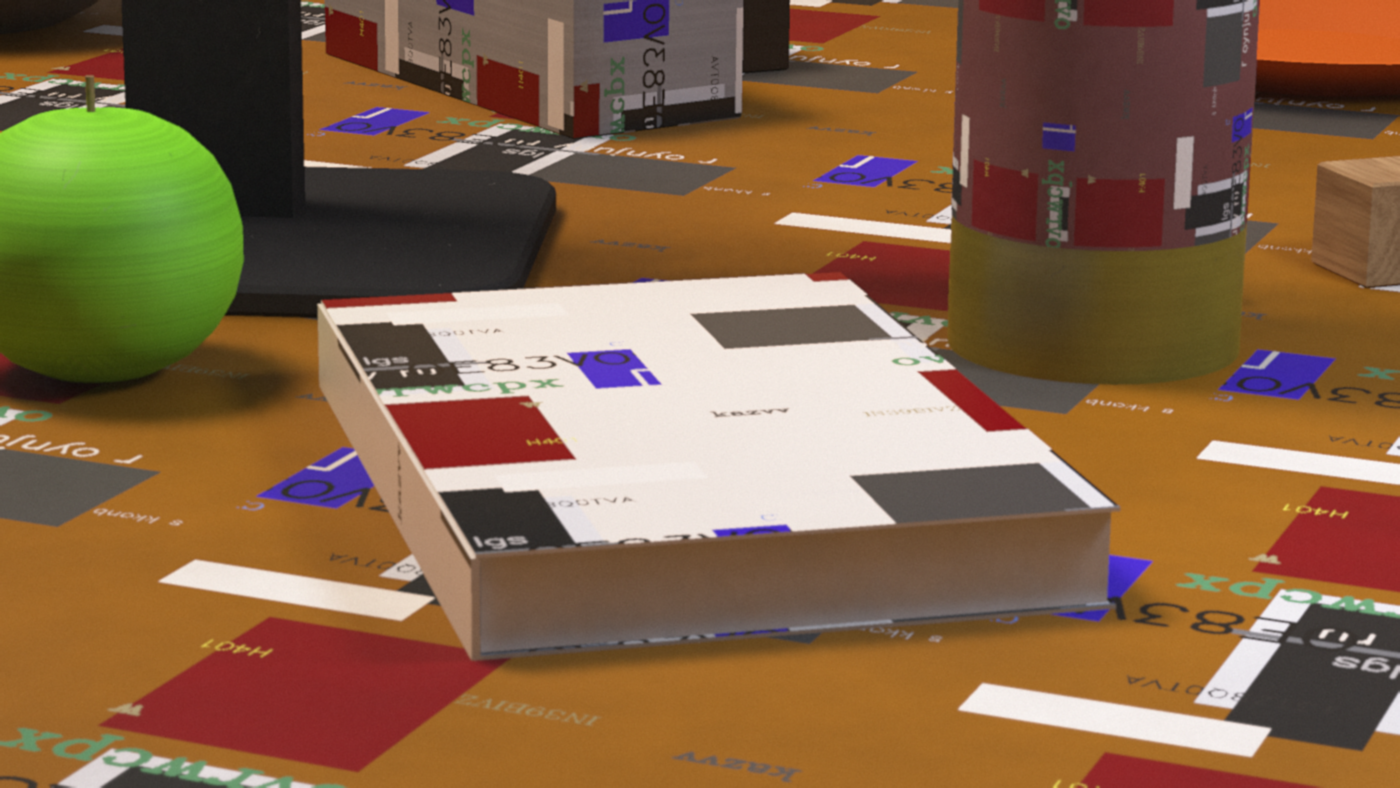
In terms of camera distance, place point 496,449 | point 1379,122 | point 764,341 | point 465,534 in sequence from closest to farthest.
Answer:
point 465,534 → point 496,449 → point 764,341 → point 1379,122

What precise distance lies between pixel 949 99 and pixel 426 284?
390mm

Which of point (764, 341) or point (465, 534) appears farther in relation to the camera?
point (764, 341)

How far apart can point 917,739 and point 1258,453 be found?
235mm

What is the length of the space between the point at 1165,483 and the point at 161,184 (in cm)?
28.9

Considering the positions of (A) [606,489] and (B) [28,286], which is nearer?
(A) [606,489]

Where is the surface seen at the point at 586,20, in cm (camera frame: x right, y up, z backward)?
(-4.3, 14.1, -131.4)

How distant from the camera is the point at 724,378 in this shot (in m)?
0.922

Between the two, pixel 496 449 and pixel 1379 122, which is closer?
pixel 496 449

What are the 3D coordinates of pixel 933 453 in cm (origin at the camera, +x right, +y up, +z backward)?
(5.8, -1.5, -86.0)

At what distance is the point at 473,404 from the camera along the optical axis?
896 mm

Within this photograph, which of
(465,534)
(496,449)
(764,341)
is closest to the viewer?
(465,534)

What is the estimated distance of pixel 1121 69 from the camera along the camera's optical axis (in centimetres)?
98.6

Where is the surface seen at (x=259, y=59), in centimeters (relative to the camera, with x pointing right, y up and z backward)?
(-14.4, 11.0, -114.1)

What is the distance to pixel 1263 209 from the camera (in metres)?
1.227

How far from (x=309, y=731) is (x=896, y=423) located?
0.202 metres

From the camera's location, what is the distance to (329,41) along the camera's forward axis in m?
1.477

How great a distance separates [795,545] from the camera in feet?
2.641

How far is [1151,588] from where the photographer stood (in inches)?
33.18

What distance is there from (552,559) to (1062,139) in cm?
26.9

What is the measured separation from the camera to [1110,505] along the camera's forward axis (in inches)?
32.38

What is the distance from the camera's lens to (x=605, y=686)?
77.6 centimetres
